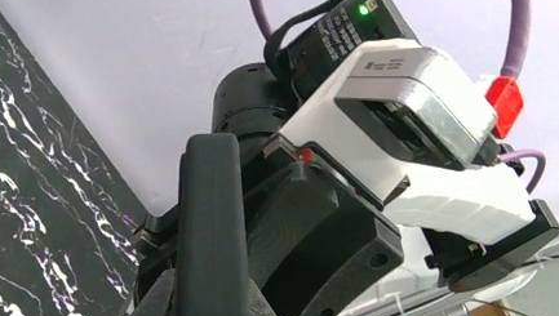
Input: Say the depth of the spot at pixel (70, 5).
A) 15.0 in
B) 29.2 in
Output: B
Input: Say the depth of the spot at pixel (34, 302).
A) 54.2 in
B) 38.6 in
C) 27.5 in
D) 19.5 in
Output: D
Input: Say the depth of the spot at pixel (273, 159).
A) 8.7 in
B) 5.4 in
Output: A
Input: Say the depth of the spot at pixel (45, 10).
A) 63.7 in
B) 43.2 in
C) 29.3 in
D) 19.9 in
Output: C
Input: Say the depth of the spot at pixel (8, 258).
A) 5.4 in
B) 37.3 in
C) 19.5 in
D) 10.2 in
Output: C
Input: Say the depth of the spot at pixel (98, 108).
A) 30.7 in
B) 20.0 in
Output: A
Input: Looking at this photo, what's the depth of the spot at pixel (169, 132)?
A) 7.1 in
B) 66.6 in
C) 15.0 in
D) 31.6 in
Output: D
